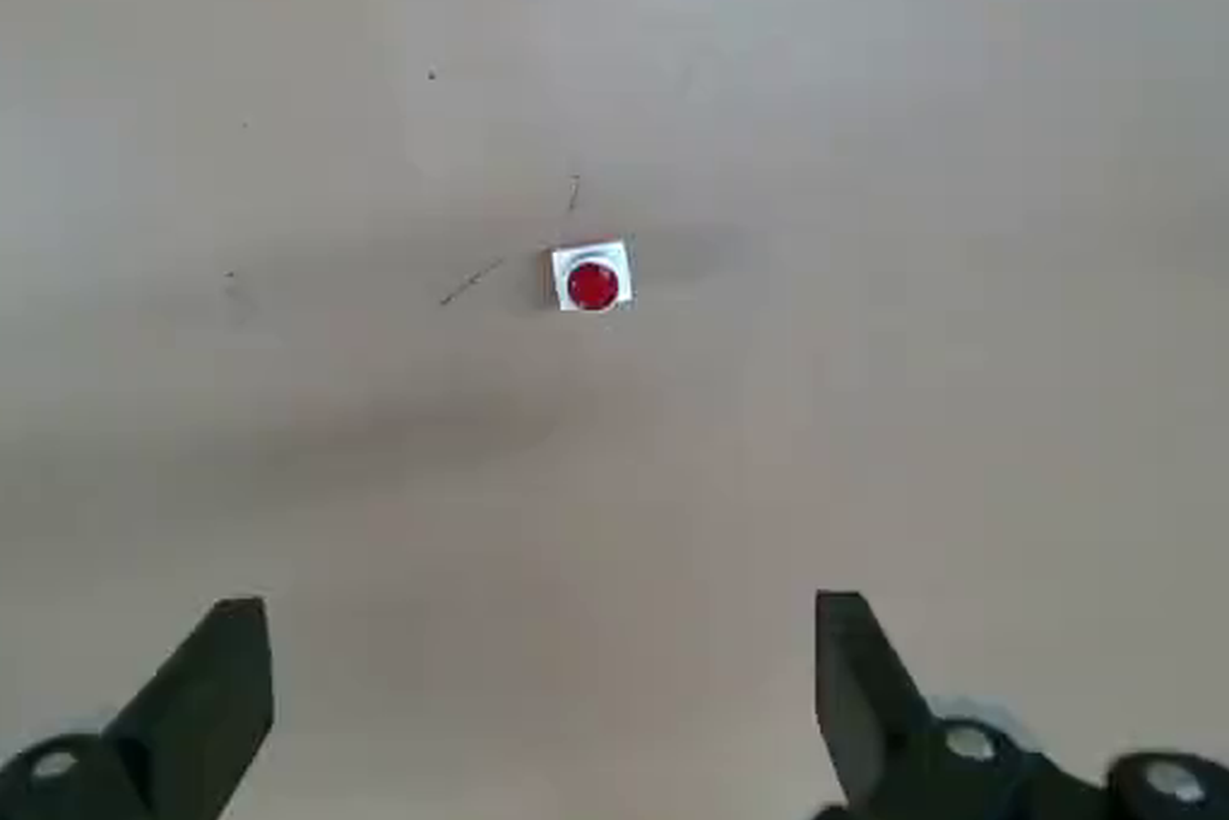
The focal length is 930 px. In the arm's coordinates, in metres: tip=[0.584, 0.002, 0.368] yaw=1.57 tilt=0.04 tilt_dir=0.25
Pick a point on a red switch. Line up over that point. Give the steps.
Red switch: at (592, 282)
Spot straight below the gripper: (580, 301)
Error right in the image ~ 0.006 m
Error up in the image ~ 0.008 m
Image right, in the arm's axes = (cos(yaw), sin(yaw)) = (cos(1.57), sin(1.57)) = (0.001, 1.000)
Image up, in the arm's axes = (-sin(yaw), cos(yaw)) = (-1.000, 0.001)
Move = error right * image right + error up * image up = 0.006 * (0.001, 1.000) + 0.008 * (-1.000, 0.001) = (-0.008, 0.006) m
Target = tip + move = (0.584, 0.002) + (-0.008, 0.006) = (0.576, 0.008) m
Distance to move = sqrt((-0.008)**2 + 0.006**2) = 0.010 m
Lined up before the move (within 0.02 m)? 0.010 < 0.02, so yes
